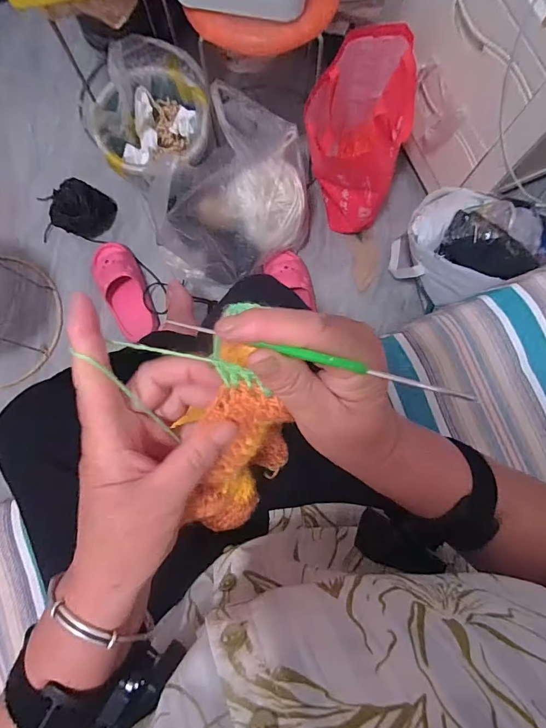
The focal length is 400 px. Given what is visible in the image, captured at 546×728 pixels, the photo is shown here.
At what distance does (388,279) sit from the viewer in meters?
1.058

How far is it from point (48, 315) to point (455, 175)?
3.576 feet

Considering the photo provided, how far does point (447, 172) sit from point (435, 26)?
0.293 meters

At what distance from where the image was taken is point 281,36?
2.315 ft

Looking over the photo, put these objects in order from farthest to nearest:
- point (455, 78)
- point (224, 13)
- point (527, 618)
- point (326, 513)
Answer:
1. point (455, 78)
2. point (224, 13)
3. point (326, 513)
4. point (527, 618)

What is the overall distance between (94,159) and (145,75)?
0.373m

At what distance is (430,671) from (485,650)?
29 millimetres

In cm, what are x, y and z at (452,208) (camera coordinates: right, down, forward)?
(37.4, -32.4, 84.3)

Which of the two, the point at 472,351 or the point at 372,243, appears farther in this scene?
the point at 372,243

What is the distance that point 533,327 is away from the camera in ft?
1.692

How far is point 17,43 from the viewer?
1.291 meters

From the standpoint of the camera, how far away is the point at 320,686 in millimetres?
179

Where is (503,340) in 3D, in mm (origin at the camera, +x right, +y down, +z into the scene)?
(293, -30, 514)

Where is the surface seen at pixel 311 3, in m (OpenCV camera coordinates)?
(0.068, -0.637, 0.714)

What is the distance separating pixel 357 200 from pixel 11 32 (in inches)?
51.02

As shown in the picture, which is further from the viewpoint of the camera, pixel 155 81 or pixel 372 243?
pixel 372 243

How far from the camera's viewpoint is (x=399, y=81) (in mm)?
824

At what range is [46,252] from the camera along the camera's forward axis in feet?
3.641

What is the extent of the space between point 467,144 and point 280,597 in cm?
101.3

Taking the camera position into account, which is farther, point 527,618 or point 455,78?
point 455,78

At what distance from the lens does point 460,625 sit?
0.623ft

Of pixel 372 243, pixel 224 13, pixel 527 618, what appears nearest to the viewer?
pixel 527 618

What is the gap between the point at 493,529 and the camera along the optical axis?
268 mm
